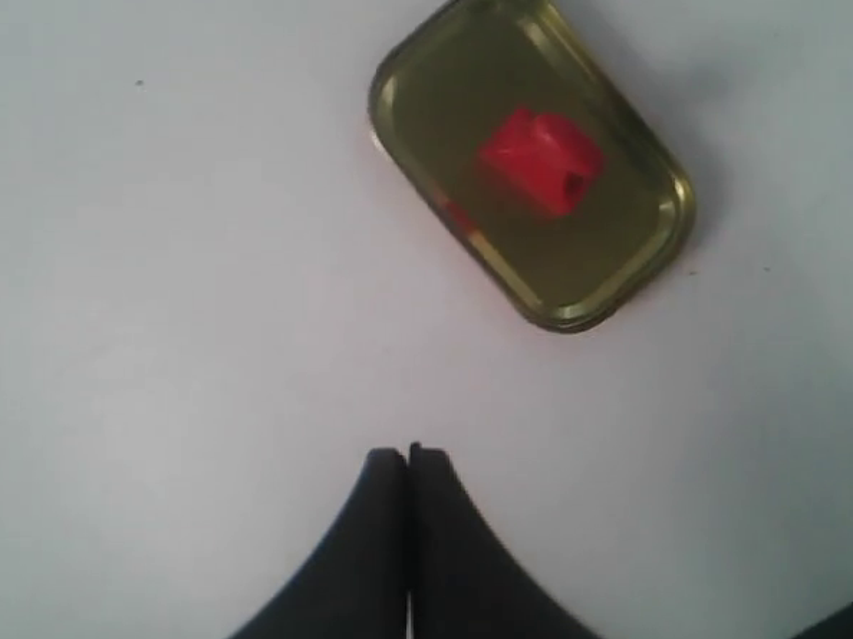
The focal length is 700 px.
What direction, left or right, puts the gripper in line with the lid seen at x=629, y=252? right
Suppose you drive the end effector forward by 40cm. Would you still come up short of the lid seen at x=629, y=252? no
